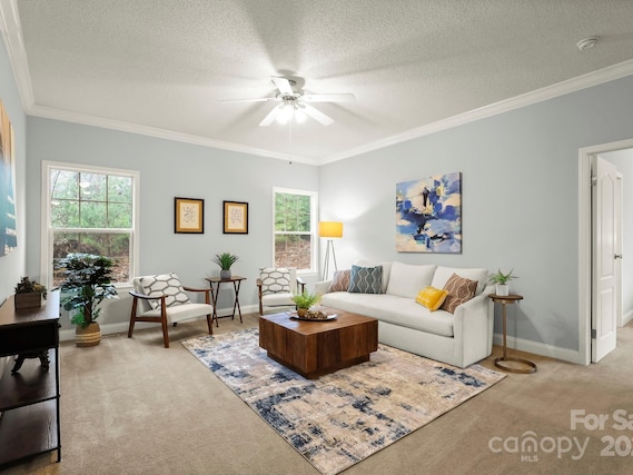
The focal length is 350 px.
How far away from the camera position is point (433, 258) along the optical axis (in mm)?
4628

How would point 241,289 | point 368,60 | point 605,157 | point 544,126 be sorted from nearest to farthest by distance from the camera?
point 368,60 → point 544,126 → point 605,157 → point 241,289

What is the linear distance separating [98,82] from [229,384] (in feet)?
10.3

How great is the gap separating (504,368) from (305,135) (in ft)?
12.7

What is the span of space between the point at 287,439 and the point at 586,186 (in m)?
3.45

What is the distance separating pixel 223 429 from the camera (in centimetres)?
230

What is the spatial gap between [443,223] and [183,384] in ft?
11.4

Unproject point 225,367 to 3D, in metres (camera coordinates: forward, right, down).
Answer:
(3.35, -0.87, 1.24)

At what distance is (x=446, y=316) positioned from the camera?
3.48 metres

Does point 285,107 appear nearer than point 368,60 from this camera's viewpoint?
No

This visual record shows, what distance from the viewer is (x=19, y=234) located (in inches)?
139

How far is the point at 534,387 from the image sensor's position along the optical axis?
9.23 feet

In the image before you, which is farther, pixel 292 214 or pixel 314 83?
pixel 292 214

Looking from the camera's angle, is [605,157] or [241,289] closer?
[605,157]

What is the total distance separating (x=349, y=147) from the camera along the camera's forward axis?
5803mm

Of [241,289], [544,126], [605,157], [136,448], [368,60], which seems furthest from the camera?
[241,289]

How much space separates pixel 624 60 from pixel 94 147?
5.76 m

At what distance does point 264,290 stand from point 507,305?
3353mm

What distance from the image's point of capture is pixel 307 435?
219 cm

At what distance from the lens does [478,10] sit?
2300 mm

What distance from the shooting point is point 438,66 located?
3.05 meters

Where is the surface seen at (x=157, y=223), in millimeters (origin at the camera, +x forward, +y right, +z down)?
(5002, -2242, -204)

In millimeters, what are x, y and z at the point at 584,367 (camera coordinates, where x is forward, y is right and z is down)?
(3200, 2539, 1233)
